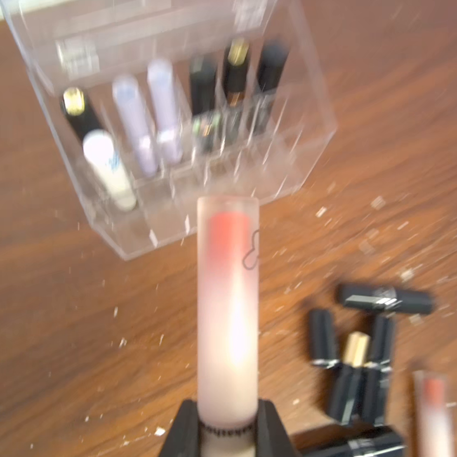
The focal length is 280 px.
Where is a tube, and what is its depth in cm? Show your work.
Location: (236, 243)
Edge pixels: (197, 335), (257, 335)
Size in pixels = 257 - 197 = 60 px
True size: about 1.7 cm
Depth = focal length * true size / size in pixels = 280 * 1.7 / 60 = 7.9 cm
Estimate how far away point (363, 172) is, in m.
0.285
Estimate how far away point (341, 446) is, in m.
0.200
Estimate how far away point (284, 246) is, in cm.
25.3
